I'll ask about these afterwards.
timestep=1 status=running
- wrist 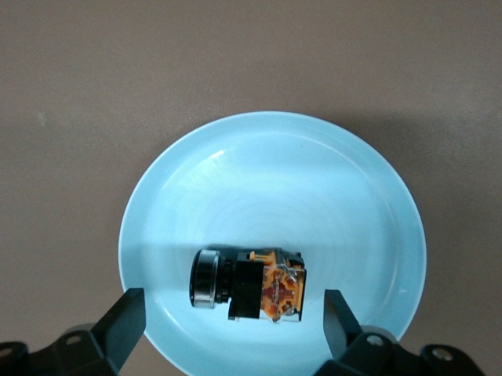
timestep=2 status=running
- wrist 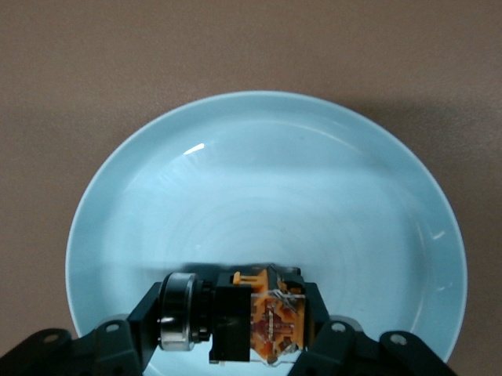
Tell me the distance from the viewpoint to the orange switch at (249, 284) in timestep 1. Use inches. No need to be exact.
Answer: ~7 inches.
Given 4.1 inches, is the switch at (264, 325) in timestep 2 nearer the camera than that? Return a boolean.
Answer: False
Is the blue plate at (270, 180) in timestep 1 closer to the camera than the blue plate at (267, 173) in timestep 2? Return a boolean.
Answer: False
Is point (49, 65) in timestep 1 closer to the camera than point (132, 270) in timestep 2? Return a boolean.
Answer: False
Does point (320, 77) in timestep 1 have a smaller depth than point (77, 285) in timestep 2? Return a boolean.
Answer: False
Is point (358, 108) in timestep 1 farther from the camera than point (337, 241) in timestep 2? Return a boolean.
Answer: True
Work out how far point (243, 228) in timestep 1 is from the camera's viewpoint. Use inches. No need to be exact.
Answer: ~8 inches.
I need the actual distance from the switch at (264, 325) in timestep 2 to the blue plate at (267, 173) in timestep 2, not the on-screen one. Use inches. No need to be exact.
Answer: ~3 inches.
